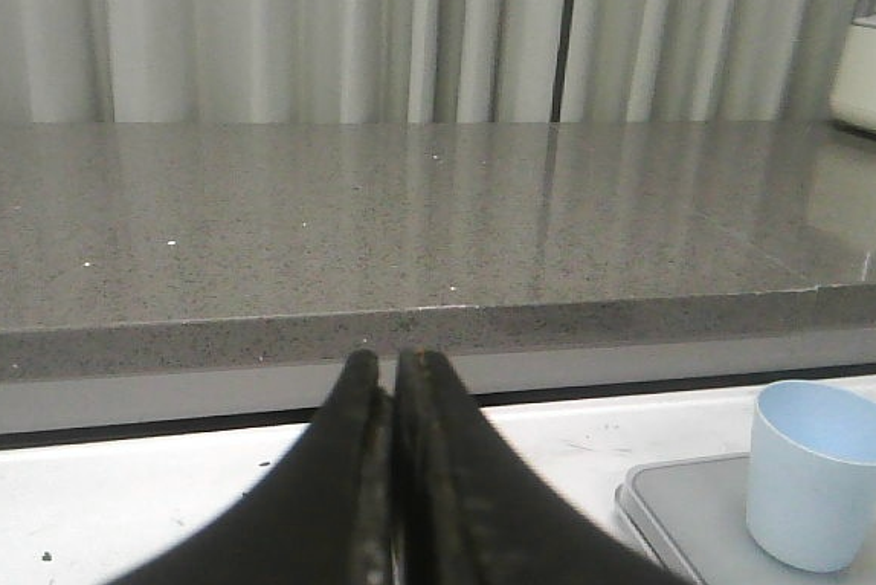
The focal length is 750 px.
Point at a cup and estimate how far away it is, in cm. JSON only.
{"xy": [818, 455], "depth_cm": 37.6}
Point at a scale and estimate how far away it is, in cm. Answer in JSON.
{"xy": [682, 509], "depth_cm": 45.5}
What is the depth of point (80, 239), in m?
0.673
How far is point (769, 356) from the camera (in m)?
0.663
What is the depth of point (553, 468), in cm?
54.4
